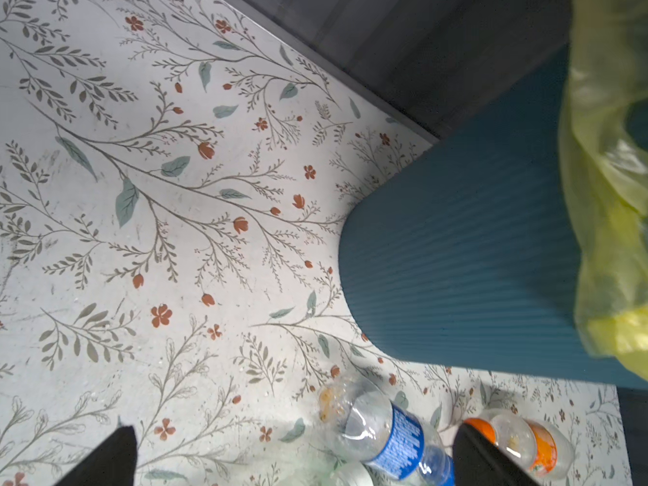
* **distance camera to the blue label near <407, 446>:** 27.8 cm
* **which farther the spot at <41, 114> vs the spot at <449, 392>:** The spot at <449, 392>
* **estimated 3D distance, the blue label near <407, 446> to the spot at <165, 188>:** 29.3 cm
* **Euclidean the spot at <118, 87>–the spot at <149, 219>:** 11.5 cm
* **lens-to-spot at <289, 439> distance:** 28.1 cm
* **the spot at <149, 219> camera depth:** 26.1 cm
